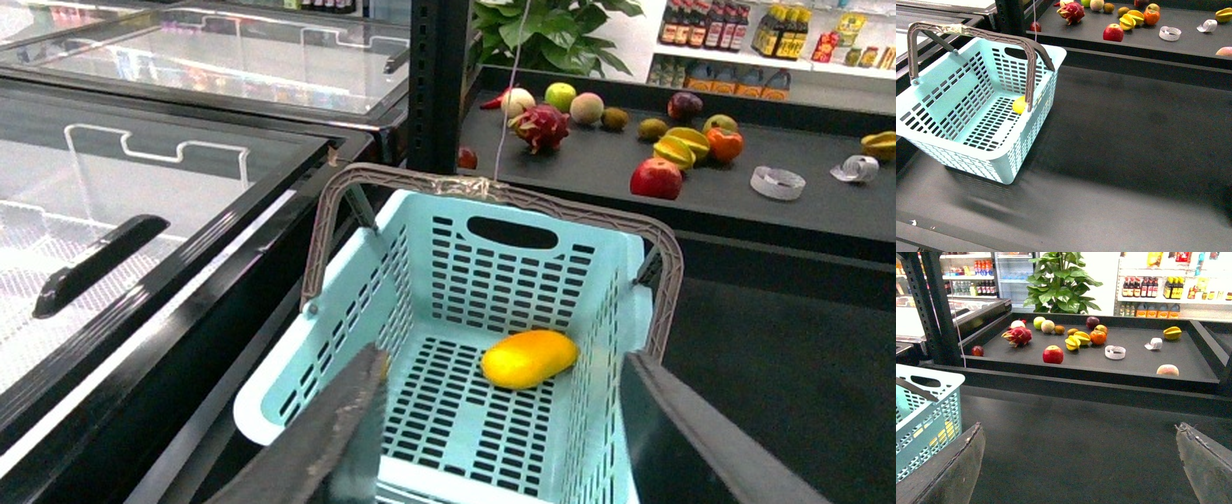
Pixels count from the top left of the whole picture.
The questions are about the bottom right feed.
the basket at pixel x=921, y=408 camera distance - 0.466 metres
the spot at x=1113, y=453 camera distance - 0.635 metres
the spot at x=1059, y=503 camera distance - 0.519 metres
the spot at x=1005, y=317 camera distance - 1.505 metres
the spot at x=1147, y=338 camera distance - 1.354 metres
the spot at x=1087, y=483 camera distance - 0.561 metres
